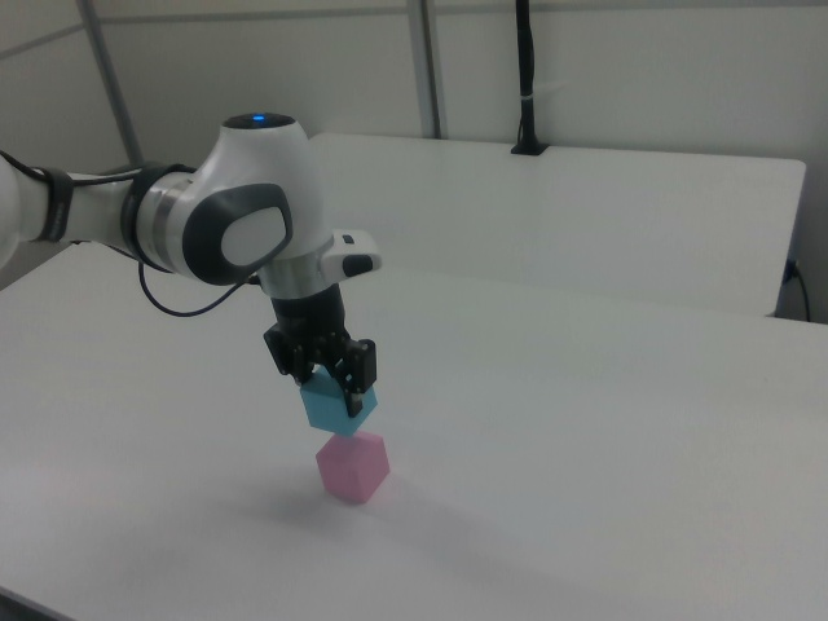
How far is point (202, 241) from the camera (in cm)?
68.0
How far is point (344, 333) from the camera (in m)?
0.859
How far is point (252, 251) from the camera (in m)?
0.709
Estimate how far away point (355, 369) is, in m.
0.856
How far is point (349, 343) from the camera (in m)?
0.853
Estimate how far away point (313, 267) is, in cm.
78.9
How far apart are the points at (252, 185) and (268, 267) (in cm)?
10.2
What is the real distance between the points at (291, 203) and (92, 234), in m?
0.185
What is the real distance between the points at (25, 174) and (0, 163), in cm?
10.6
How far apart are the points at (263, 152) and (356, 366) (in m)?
0.258
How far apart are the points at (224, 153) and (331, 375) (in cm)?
28.1
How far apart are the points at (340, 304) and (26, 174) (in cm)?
33.0
